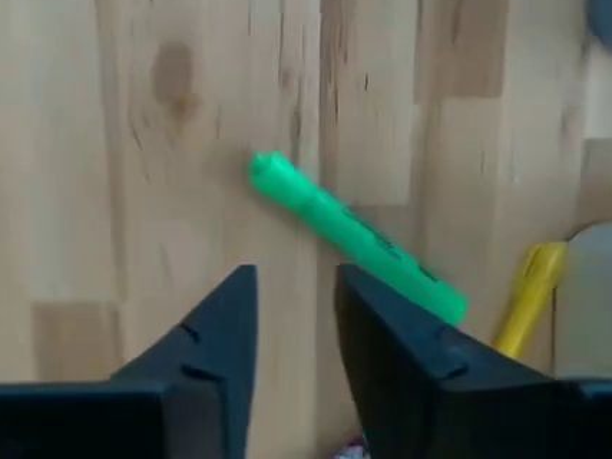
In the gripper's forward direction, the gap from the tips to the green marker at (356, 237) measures 9.2 cm.
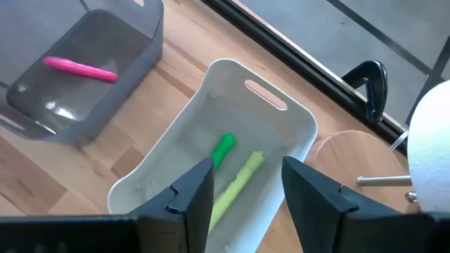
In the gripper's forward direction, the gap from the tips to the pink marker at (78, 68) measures 19.8 cm.
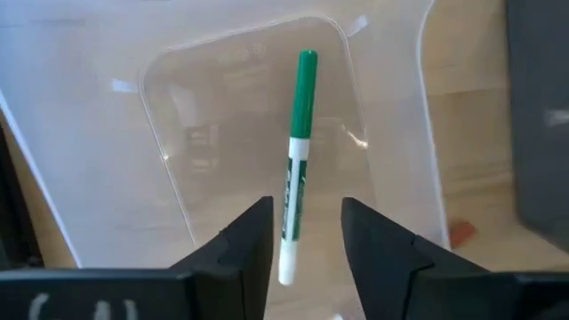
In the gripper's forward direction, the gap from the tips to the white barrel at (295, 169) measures 5.8 cm.
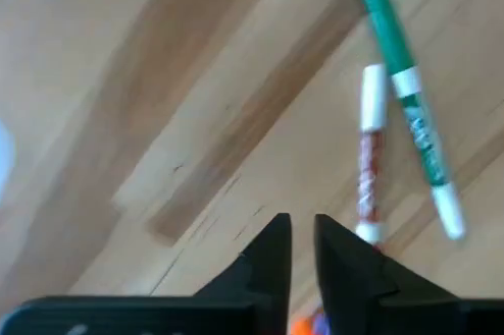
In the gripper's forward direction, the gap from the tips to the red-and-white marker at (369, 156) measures 6.4 cm.
